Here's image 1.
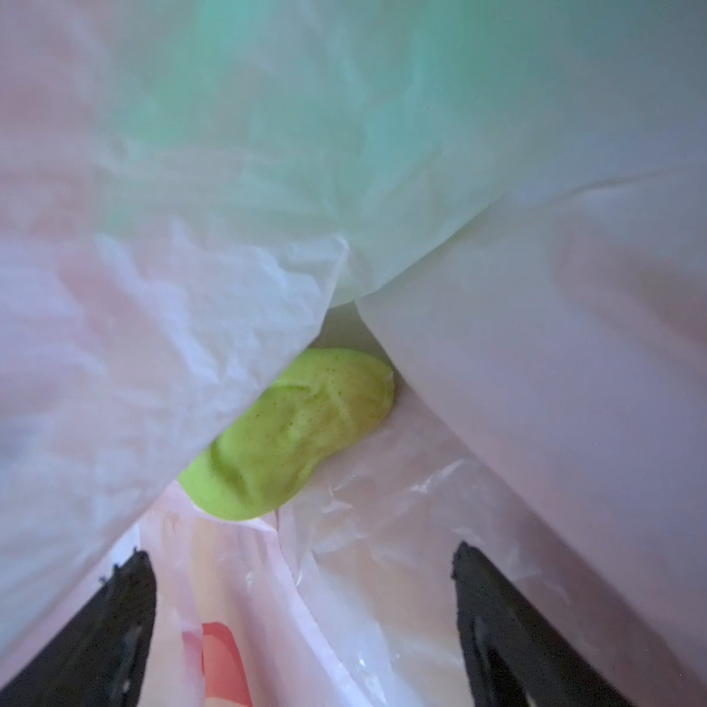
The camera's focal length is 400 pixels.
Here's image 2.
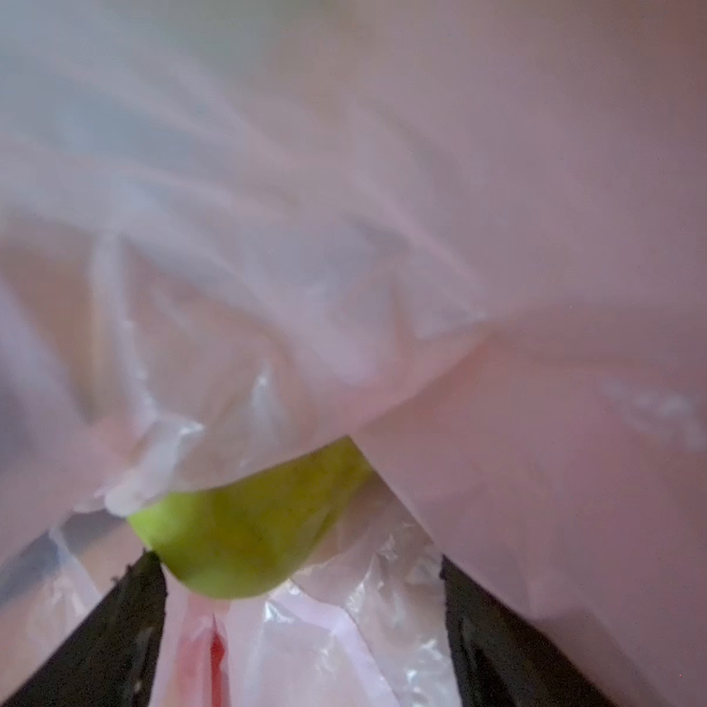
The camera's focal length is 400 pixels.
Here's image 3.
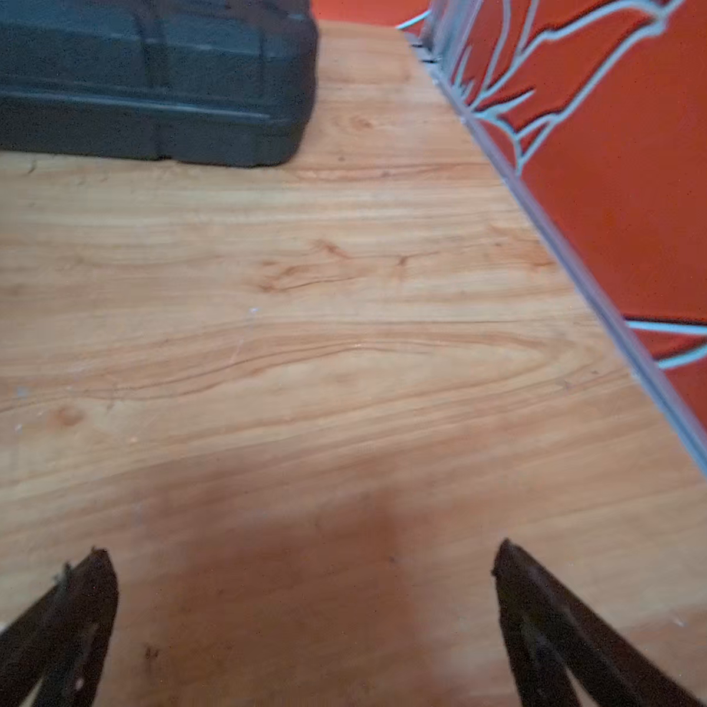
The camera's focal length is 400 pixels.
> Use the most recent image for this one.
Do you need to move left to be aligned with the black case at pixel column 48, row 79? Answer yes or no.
yes
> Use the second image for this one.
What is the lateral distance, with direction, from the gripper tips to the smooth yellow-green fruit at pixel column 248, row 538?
1.2cm left
